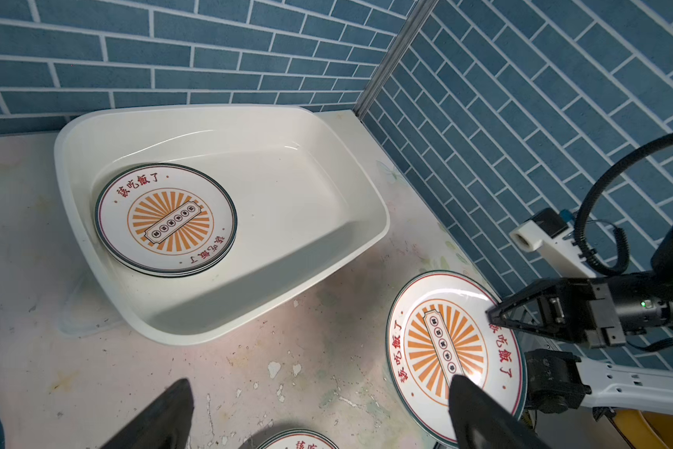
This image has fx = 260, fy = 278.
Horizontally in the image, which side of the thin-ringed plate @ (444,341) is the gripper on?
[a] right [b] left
b

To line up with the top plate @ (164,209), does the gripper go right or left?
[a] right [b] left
b

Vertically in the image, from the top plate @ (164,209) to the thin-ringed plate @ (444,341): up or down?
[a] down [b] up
a

